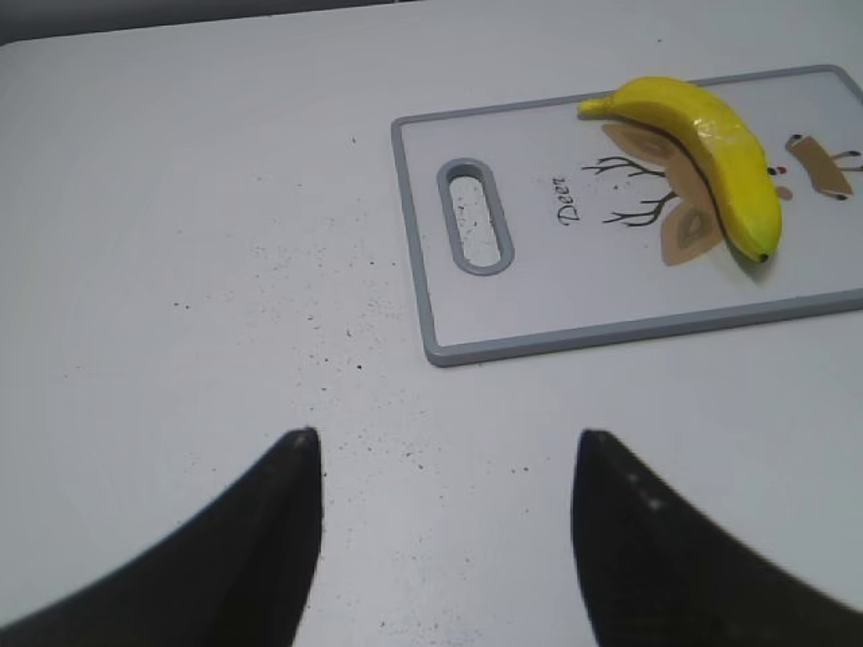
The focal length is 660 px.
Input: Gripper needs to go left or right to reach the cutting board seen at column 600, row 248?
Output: right
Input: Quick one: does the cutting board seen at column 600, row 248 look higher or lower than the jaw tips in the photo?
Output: higher
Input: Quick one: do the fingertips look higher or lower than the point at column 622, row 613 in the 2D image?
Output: higher
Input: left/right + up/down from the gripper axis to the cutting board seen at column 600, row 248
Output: right 10.2 cm / down 4.3 cm
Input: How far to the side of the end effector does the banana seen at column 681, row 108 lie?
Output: right 16.3 cm
